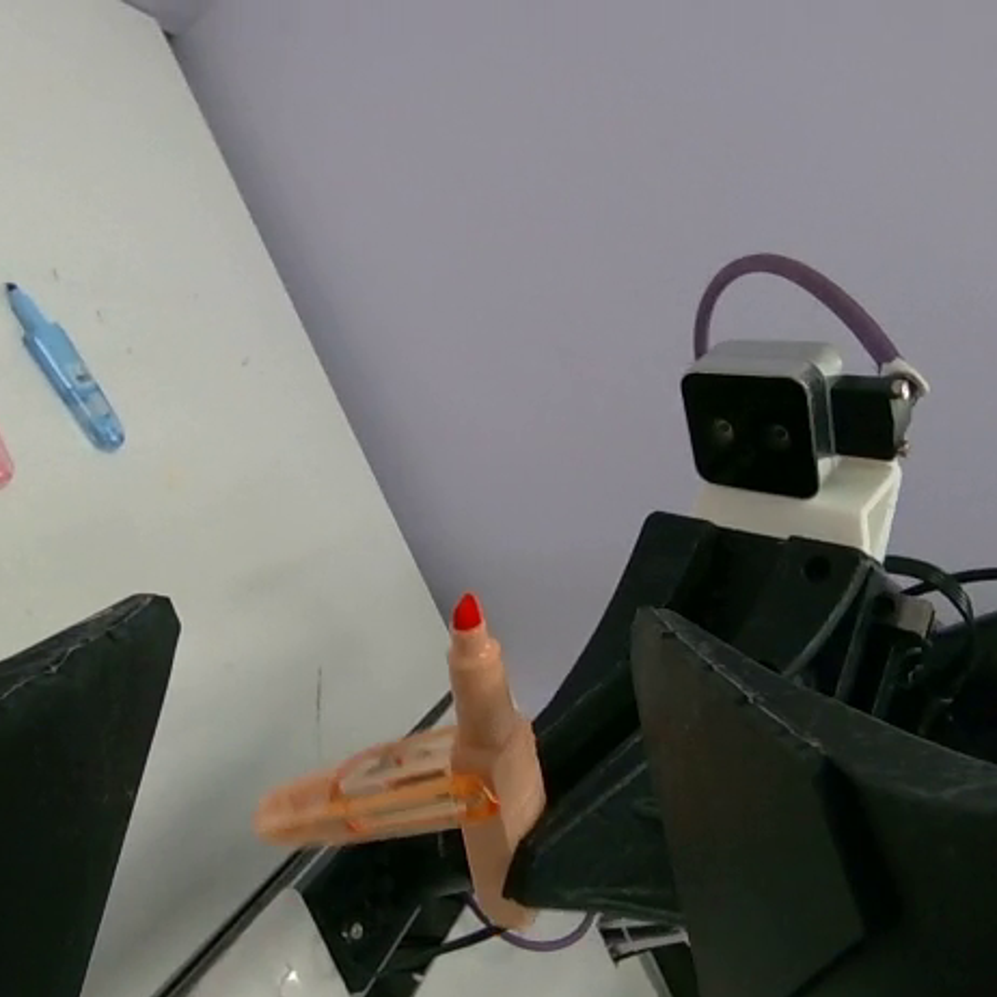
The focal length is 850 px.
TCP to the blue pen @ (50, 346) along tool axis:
31.8 cm.
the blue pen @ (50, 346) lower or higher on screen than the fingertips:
Higher.
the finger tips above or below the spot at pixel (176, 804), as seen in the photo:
Above.
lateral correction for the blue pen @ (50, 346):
Left by 22.4 cm.
